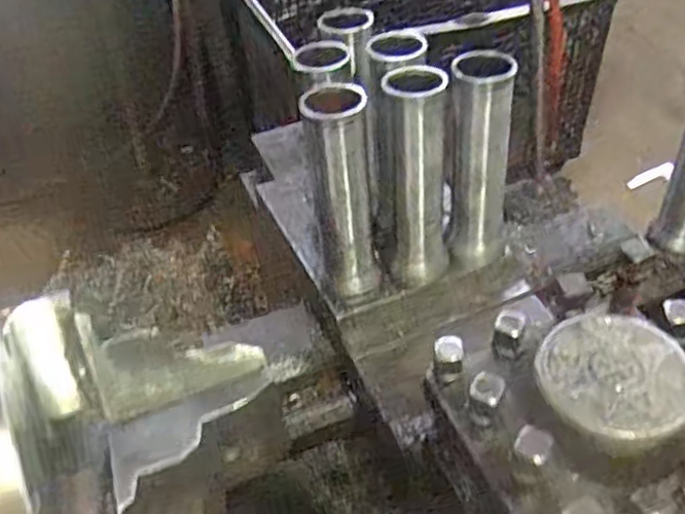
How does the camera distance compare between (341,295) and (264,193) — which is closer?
(341,295)

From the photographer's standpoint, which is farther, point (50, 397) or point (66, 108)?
point (66, 108)

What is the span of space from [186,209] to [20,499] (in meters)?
1.965

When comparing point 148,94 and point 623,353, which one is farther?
point 148,94

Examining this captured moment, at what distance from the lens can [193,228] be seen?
2.240 metres

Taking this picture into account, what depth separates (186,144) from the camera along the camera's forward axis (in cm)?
224.6

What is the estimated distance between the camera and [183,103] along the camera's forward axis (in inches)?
87.55

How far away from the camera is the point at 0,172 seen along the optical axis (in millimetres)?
2308

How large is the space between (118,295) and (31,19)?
4.097 feet

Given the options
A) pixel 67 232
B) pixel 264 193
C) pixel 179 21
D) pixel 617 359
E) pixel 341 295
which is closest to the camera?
pixel 617 359

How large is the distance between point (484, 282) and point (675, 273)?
237 mm

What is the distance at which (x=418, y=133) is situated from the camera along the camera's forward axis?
0.580 metres

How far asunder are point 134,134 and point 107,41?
28.4 centimetres

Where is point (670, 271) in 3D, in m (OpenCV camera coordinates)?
(0.350, 0.016, 0.775)

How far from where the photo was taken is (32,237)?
2399mm

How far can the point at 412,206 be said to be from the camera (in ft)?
2.049

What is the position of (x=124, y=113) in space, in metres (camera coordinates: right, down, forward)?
(-0.679, -0.448, 2.263)

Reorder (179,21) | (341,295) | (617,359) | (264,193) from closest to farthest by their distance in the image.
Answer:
(617,359) < (341,295) < (264,193) < (179,21)

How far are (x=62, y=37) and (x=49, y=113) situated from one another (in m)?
0.238

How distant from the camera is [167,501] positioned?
0.427 m

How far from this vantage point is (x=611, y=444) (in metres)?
0.358

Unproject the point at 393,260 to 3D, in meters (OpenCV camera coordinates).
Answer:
(0.046, 0.003, 0.657)

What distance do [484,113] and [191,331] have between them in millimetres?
897
